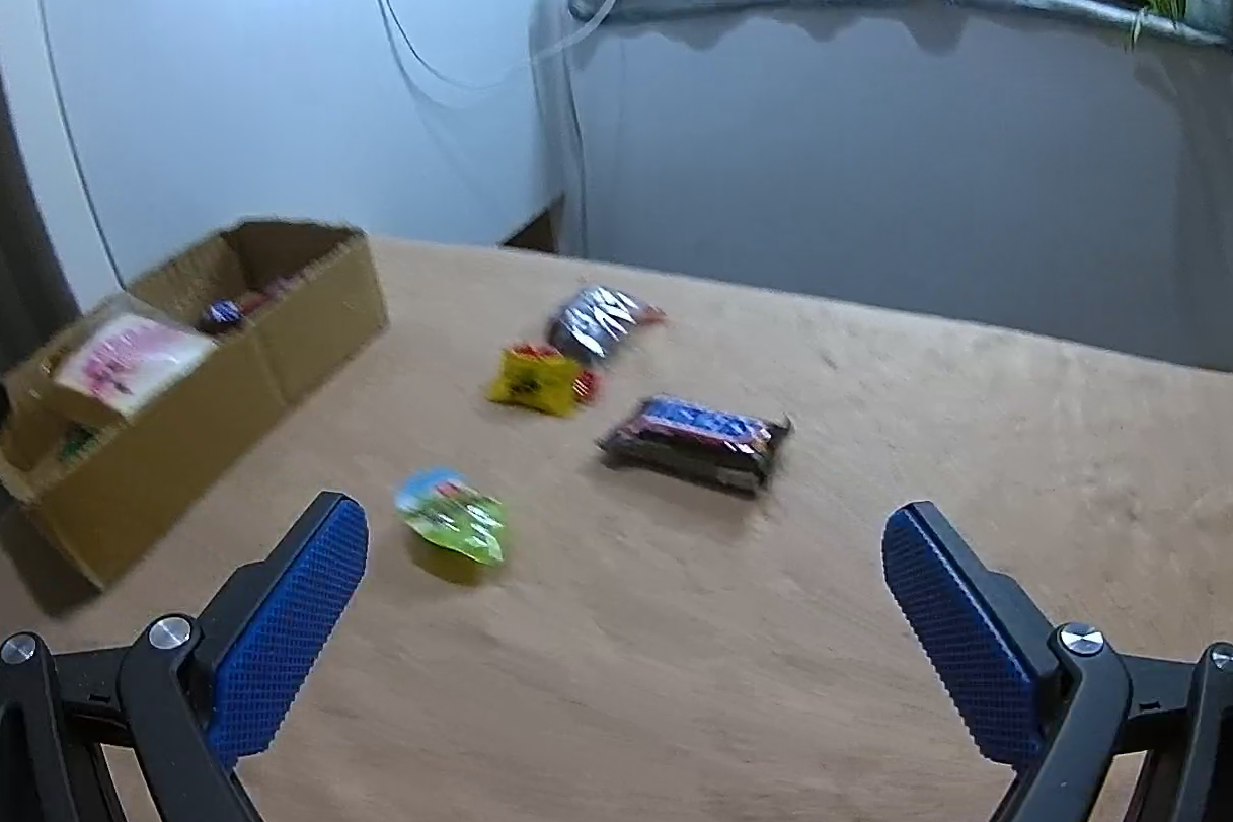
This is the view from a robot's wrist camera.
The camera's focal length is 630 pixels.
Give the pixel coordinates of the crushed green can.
not in view
Find a tan table and give the pixel.
[803, 630]
